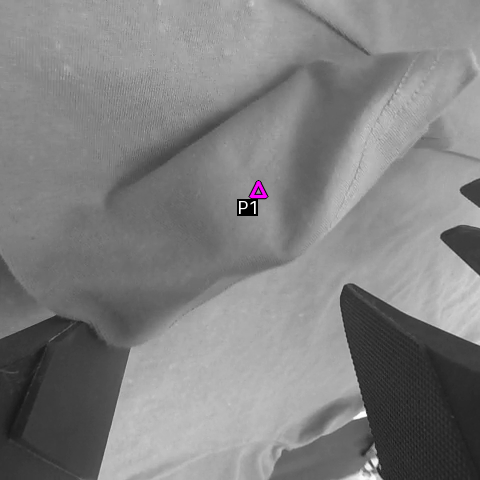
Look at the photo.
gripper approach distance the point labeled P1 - 1.6 centimetres
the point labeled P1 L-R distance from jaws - Right: 0.7 centimetres
